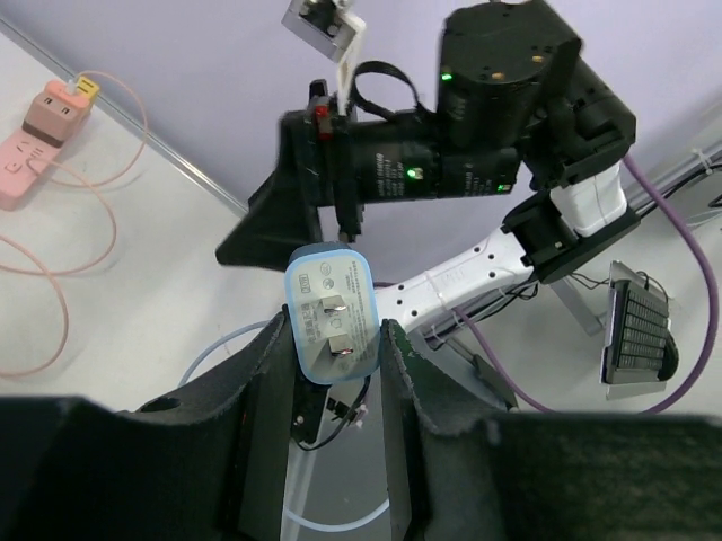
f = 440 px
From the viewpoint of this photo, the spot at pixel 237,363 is 10 cm away.
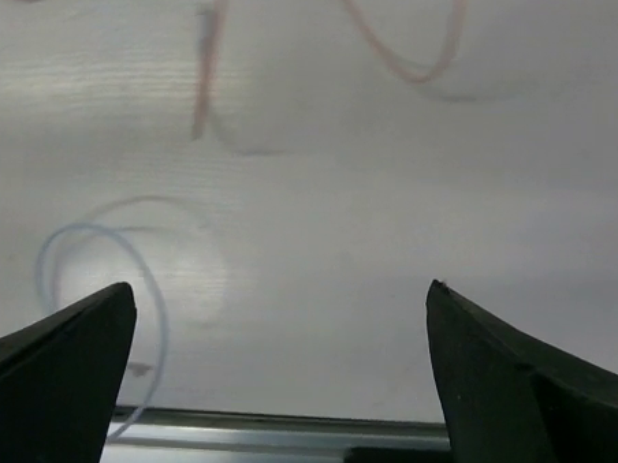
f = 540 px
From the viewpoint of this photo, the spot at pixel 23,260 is 39 cm away.
